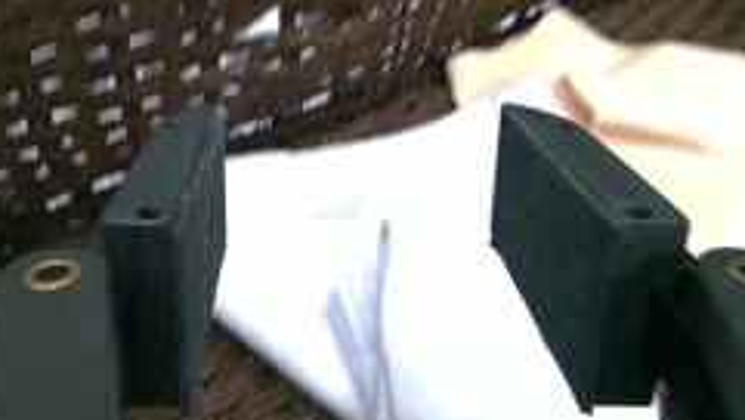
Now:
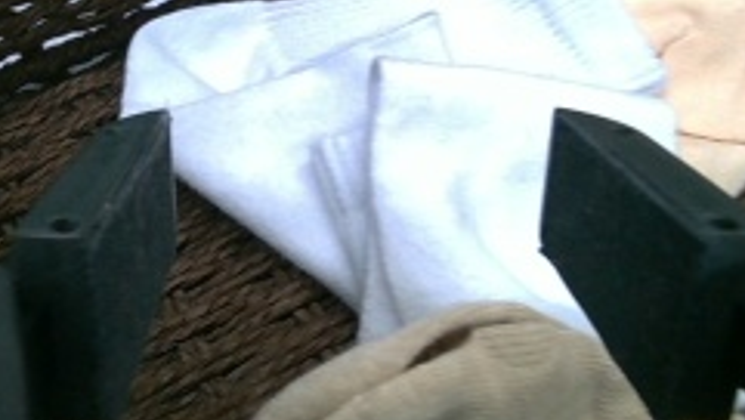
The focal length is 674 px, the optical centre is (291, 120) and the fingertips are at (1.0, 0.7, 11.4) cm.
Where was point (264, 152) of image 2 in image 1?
[287, 294]
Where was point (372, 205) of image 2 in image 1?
[382, 349]
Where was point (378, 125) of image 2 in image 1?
[388, 276]
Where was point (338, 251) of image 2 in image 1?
[352, 389]
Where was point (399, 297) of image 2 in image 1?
out of view
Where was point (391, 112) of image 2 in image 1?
[399, 266]
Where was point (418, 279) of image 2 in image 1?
[421, 418]
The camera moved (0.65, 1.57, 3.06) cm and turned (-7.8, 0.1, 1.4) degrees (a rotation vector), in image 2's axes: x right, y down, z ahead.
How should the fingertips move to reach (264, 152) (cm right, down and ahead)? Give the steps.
In image 1: (287, 294)
Lens distortion: small
Corrected for the turn = (287, 294) rotated by (7.8, -0.1, -1.4) degrees = (289, 199)
Shift in y = 199 - 152 = 47 px
Pixels from centre = 199 - 120 = 79 px
Depth = (focal length * move down - pixels from centre * move ahead) / shift = (674 * 1.57 - 79 * 3.06) / 47 = (1058.18 - 241.74) / 47 = 816.44 / 47 = 17.4 cm
Right of the camera = (x - centre x) * depth / focal length = (264 - 291) * 17.4 / 674 = -0.7 cm
Down from the camera = (y - centre y) * depth / focal length = (152 - 120) * 17.4 / 674 = 0.8 cm
Offset = (right, down, depth) - fingertips = (-0.7, 0.8, 17.4) - (1.0, 0.7, 11.4) = (-1.7, 0.1, 6.0) cm
Between the fingers? no
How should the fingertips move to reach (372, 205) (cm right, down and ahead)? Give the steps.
In image 1: (382, 349)
Lens distortion: small
Corrected for the turn = (382, 349) rotated by (7.8, -0.1, -1.4) degrees = (382, 248)
Shift in y = 248 - 205 = 43 px
Pixels from centre = 248 - 120 = 128 px
Depth = (focal length * move down - pixels from centre * move ahead) / shift = (674 * 1.57 - 128 * 3.06) / 43 = (1058.18 - 391.68) / 43 = 666.5 / 43 = 15.5 cm
Right of the camera = (x - centre x) * depth / focal length = (372 - 291) * 15.5 / 674 = 1.9 cm
Down from the camera = (y - centre y) * depth / focal length = (205 - 120) * 15.5 / 674 = 2.0 cm
Offset = (right, down, depth) - fingertips = (1.9, 2.0, 15.5) - (1.0, 0.7, 11.4) = (0.9, 1.3, 4.1) cm
Between the fingers? no
